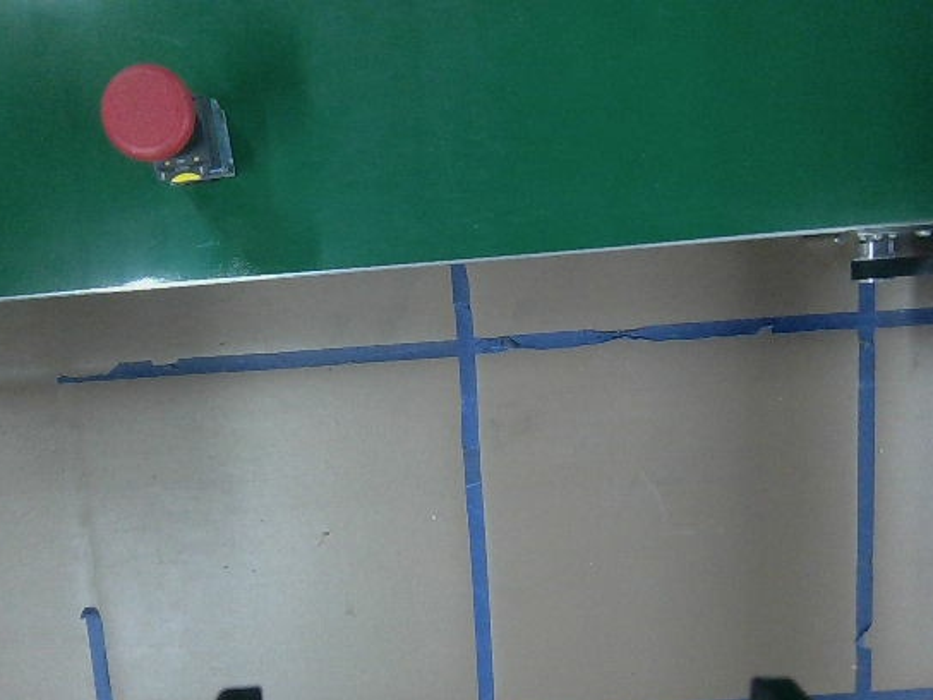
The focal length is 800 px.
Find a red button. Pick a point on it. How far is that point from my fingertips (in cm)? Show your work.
Where the fingertips would meet: pixel (501, 699), depth ≈ 16.0 cm
Red button: pixel (148, 107), depth ≈ 34.1 cm
Ahead = object depth - fingertip depth = 34.1 - 16.0 = 18.1 cm
Right of the fingertips ≈ -13.8 cm
Down from the fingertips ≈ -18.8 cm
Straight-line distance = √(ahead² + right² + down²) = √(18.1² + (-13.8)² + (-18.8)²) = 29.5 cm
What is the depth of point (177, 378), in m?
0.487
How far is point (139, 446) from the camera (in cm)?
49.3
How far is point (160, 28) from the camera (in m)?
0.389
